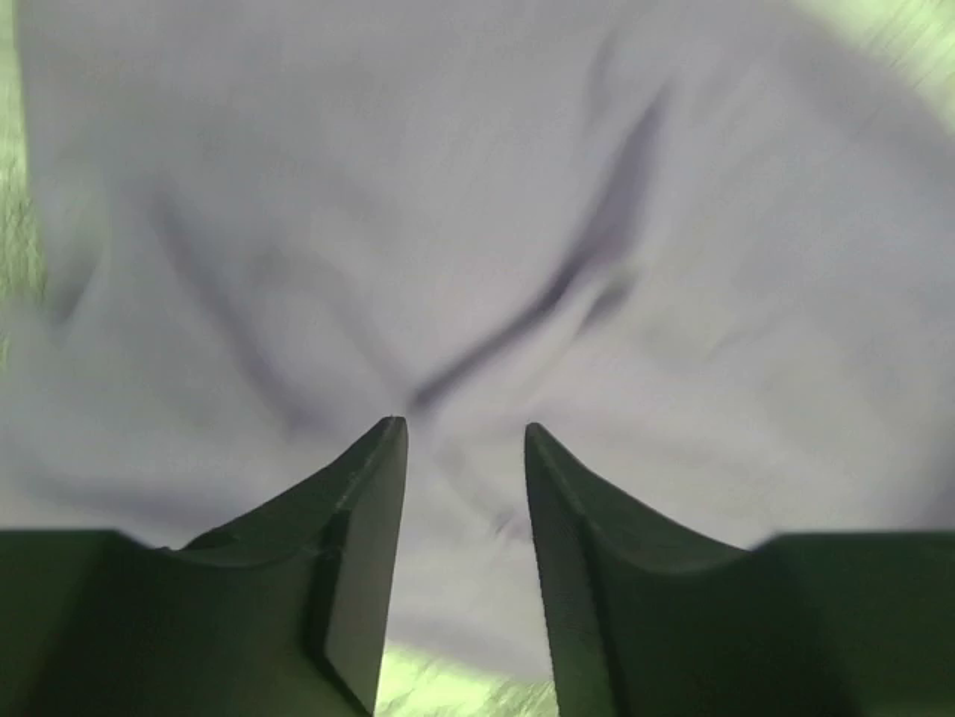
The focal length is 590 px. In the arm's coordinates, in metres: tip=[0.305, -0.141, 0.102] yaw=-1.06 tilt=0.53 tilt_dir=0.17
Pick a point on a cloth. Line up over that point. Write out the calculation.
Cloth: pixel (645, 227)
Going straight down, the gripper lands at: (422, 333)
Gap right in the picture ≈ 0.086 m
Gap up in the picture ≈ 0.038 m
Picture right, in the arm's axes = (cos(yaw), sin(yaw)) = (cos(-1.06), sin(-1.06)) = (0.489, -0.872)
Picture up, in the arm's axes = (-sin(yaw), cos(yaw)) = (0.872, 0.489)
Move = gap right × picture right + gap up × picture up = 0.086 × (0.489, -0.872) + 0.038 × (0.872, 0.489) = (0.075, -0.056) m
New position = tip + move = (0.305, -0.141) + (0.075, -0.056) = (0.380, -0.197) m
Length of the move = √(0.075² + (-0.056)²) = 0.094 m
Already lined up (within 0.02 m)? 0.094 ≥ 0.02, so no
